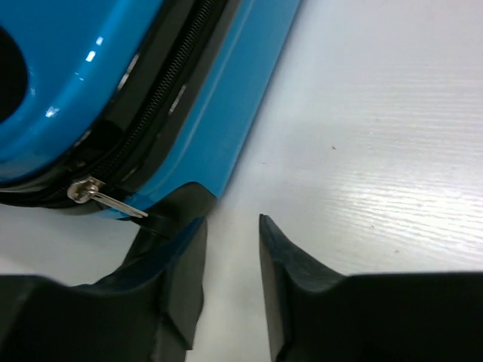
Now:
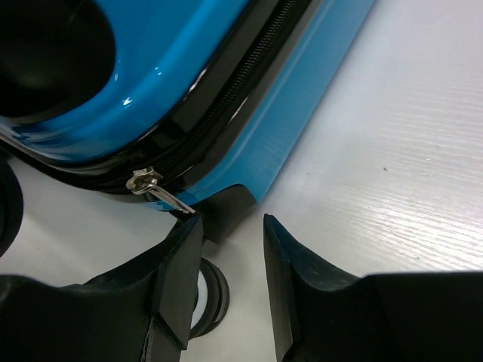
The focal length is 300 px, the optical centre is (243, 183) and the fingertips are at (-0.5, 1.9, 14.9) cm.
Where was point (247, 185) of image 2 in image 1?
[201, 182]
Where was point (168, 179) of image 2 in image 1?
[112, 185]
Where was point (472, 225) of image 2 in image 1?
[415, 188]
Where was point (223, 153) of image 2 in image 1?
[168, 149]
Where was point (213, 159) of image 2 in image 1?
[158, 156]
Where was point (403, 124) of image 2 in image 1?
[345, 103]
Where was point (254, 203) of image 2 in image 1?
[214, 198]
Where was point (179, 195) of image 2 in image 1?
[130, 199]
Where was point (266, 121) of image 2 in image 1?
[211, 112]
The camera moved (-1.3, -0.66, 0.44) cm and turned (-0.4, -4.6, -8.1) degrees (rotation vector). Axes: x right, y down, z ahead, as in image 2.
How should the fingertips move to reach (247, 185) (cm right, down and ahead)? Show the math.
In image 1: (201, 182)
Lens distortion: small
Without the rotation = (201, 182) rotated by (0.4, 4.6, 8.1) degrees = (226, 176)
Disparity in x = 226 − 247 = -21 px
Pixels from centre = 226 − 243 = -17 px
Depth = (focal length × move right − pixels from centre × move ahead) / disparity = (300 × (-1.3) − (-17) × 0.44) / (-21) = (-390 − (-7.48)) / (-21) = -382.52 / (-21) = 18.2 cm
Right of the camera = (x − centre x) × depth / focal length = (247 − 243) × 18.2 / 300 = 0.2 cm
Down from the camera = (y − centre y) × depth / focal length = (185 − 183) × 18.2 / 300 = 0.1 cm
Offset = (right, down, depth) − fingertips = (0.2, 0.1, 18.2) − (-0.5, 1.9, 14.9) = (0.7, -1.8, 3.3) cm
Between the fingers? no
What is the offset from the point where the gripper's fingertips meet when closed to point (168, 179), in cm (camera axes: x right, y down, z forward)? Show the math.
In image 1: (112, 185)
Lens distortion: small
Without the rotation = (112, 185) rotated by (0.4, 4.6, 8.1) degrees = (141, 167)
Disparity in x = 141 − 168 = -27 px
Pixels from centre = 141 − 243 = -102 px
Depth = (focal length × move right − pixels from centre × move ahead) / disparity = (300 × (-1.3) − (-102) × 0.44) / (-27) = (-390 − (-44.88)) / (-27) = -345.12 / (-27) = 12.8 cm
Right of the camera = (x − centre x) × depth / focal length = (168 − 243) × 12.8 / 300 = -3.2 cm
Down from the camera = (y − centre y) × depth / focal length = (179 − 183) × 12.8 / 300 = -0.2 cm
Offset = (right, down, depth) − fingertips = (-3.2, -0.2, 12.8) − (-0.5, 1.9, 14.9) = (-2.7, -2.1, -2.1) cm
Between the fingers? no
